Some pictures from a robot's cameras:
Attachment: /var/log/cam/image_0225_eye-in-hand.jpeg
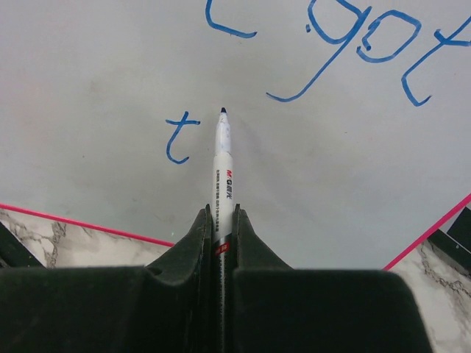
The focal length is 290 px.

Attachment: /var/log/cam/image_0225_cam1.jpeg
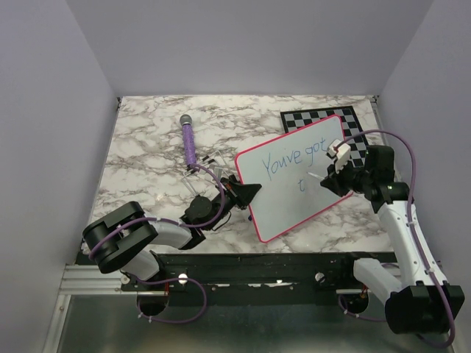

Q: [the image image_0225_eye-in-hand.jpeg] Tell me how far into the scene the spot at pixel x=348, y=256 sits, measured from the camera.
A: Close to 0.261 metres.
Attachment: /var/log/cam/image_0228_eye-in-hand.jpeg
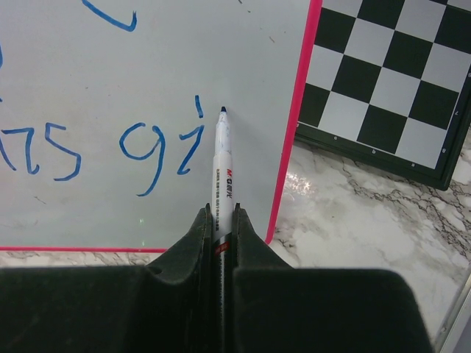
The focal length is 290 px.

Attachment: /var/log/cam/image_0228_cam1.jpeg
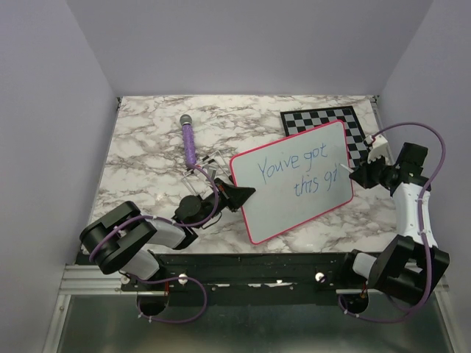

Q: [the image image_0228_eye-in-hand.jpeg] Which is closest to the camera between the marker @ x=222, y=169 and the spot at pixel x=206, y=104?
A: That would be the marker @ x=222, y=169.
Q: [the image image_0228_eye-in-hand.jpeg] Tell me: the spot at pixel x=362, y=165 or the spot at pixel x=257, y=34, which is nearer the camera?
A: It's the spot at pixel x=257, y=34.
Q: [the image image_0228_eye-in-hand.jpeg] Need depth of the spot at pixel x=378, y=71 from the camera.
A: It's roughly 0.254 metres from the lens.
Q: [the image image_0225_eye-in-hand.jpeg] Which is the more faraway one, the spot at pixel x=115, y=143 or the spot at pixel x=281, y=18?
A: The spot at pixel x=115, y=143, I'd say.
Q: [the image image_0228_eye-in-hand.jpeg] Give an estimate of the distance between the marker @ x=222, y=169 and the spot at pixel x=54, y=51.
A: The distance is about 0.102 metres.
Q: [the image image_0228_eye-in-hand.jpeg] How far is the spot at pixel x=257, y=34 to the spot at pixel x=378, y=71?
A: It comes to 0.162 metres.
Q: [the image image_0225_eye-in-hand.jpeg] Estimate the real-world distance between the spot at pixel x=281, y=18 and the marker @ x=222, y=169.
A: Looks like 0.080 metres.
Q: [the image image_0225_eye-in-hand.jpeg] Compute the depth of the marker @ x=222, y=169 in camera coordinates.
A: 0.139 metres or so.
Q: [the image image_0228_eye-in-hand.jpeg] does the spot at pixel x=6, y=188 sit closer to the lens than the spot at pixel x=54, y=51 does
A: no
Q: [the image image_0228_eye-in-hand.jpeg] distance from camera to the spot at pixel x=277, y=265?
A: Approximately 0.077 metres.
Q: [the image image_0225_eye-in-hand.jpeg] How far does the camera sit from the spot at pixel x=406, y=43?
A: About 0.147 metres from the camera.
